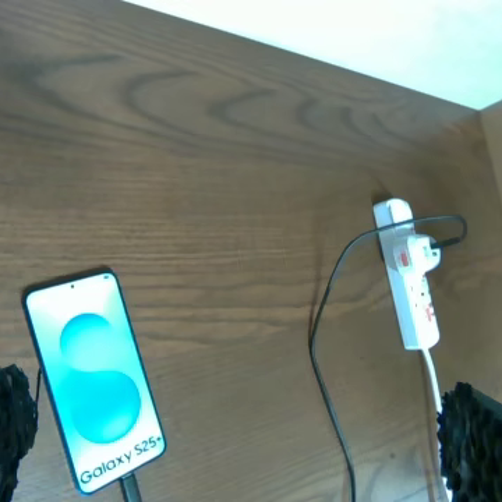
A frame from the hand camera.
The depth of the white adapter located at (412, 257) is 57.3 centimetres.
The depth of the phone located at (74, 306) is 35.2 centimetres.
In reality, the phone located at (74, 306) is 7.3 centimetres wide.
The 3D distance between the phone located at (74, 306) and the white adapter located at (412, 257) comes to 41.2 centimetres.
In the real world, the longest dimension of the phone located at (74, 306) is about 15.8 centimetres.
